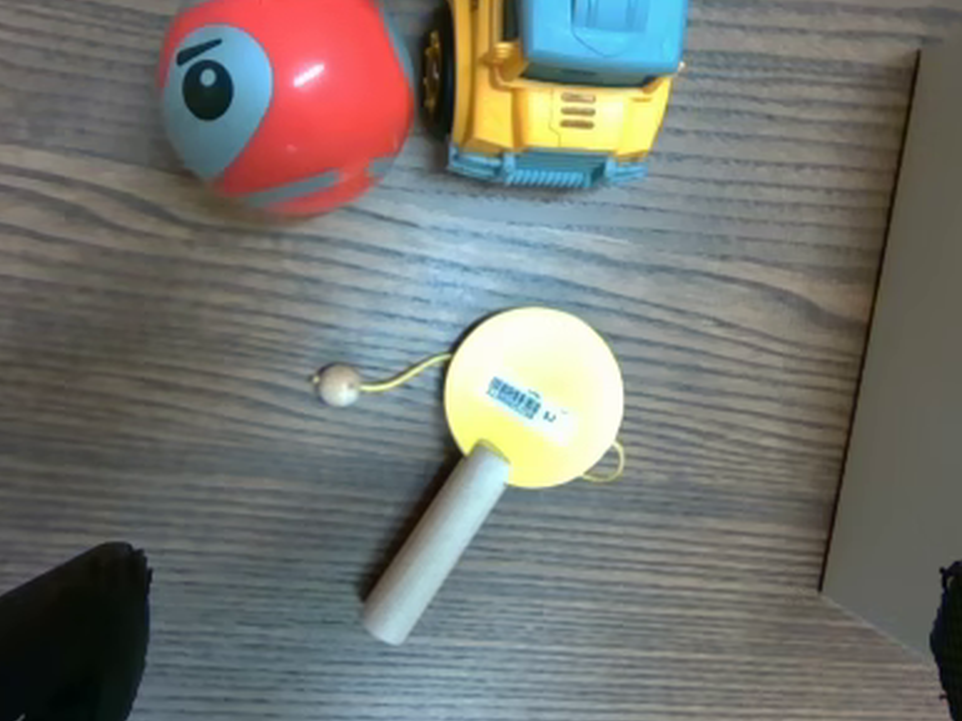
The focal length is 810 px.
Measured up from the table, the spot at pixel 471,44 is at 1.6 inches.
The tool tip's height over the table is 5.6 inches.
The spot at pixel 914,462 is 1.2 inches above the table.
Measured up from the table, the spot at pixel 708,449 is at 0.0 inches.
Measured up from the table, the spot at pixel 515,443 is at 0.6 inches.
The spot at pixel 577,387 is 0.7 inches above the table.
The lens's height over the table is 9.2 inches.
